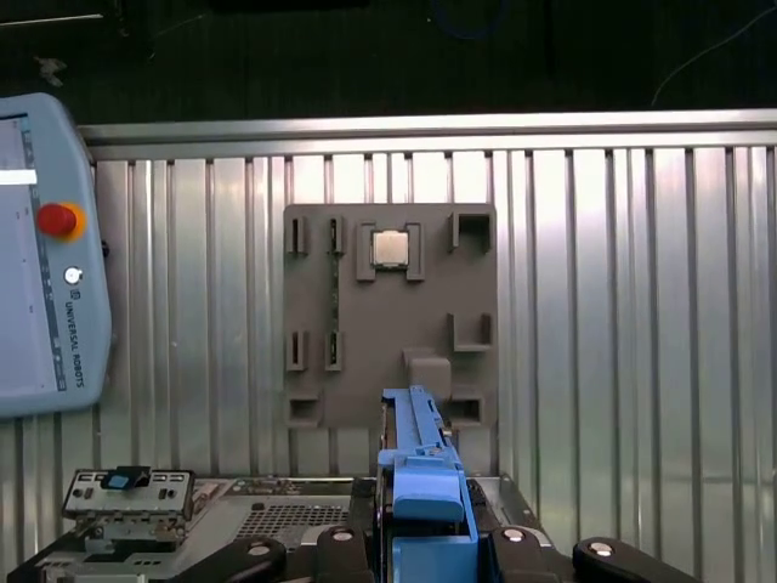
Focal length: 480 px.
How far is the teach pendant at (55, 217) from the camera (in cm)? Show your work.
Real size ≈ 28.7 cm
Edge pixels: (55, 100), (55, 411)
Apparent size = 411 - 100 = 311 px
Distance from the camera = focal length * real size / apparent size = 480 * 28.7 / 311 = 44.3 cm
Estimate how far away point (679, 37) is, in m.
1.289
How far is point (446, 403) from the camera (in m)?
0.454
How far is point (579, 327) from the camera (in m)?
0.470
